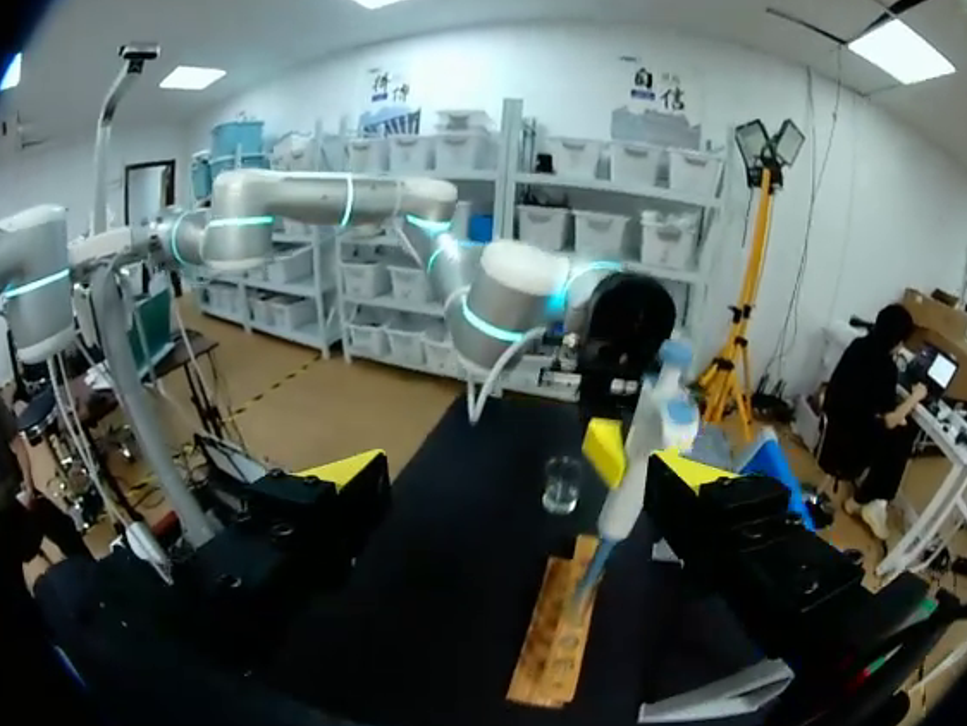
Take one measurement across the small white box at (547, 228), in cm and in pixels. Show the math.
True size ≈ 25.3 cm
Endpoints: (520, 226), (566, 230)
Apparent size = √((566 − 520)² + (230 − 226)²) = 46 px
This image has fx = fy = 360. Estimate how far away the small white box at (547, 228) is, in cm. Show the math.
Depth = focal length × true size / apparent size = 360 × 25.3 / 46 = 198.0 cm
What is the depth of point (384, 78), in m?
2.257
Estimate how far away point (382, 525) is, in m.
0.497
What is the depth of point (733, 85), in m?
1.726
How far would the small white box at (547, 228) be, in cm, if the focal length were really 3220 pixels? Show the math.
Depth = focal length × true size / apparent size = 3220 × 25.3 / 46 = 1771.0 cm
